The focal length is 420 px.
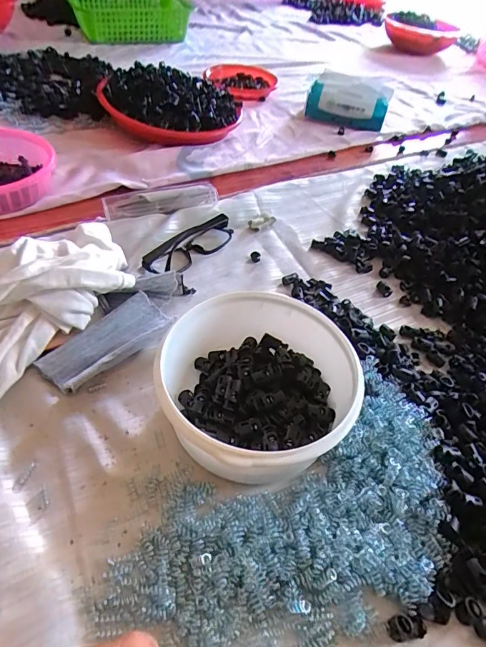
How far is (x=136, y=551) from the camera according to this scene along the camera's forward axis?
11.80 inches

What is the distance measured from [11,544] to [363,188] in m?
0.636

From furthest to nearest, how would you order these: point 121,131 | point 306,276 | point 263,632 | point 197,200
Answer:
point 121,131, point 197,200, point 306,276, point 263,632

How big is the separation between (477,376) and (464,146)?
593 millimetres

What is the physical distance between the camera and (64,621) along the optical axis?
271 mm

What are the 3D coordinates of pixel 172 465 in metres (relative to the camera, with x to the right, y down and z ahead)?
(-0.058, 0.118, 0.346)

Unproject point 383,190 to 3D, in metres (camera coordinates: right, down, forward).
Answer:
(0.218, -0.206, 0.649)

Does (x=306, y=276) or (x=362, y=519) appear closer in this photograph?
(x=362, y=519)

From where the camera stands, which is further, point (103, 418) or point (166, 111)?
point (166, 111)

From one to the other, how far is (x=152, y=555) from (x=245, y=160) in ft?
2.010

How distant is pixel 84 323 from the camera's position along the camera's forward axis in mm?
423

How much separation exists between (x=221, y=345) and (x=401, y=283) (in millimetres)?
247

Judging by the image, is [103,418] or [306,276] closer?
[103,418]

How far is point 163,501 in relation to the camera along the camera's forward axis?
32.4 cm

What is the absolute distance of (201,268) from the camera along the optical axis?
1.704ft

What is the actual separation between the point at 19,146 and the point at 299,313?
1.850ft

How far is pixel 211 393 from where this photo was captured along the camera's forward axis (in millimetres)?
367

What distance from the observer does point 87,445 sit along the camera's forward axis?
35.4 cm

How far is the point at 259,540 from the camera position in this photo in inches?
11.80

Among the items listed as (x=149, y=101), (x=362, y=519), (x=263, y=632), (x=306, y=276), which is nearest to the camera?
(x=263, y=632)

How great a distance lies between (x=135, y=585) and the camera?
286 millimetres

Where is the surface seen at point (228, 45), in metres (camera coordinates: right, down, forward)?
(-0.049, -0.936, 1.407)

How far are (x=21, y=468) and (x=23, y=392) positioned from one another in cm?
7.5
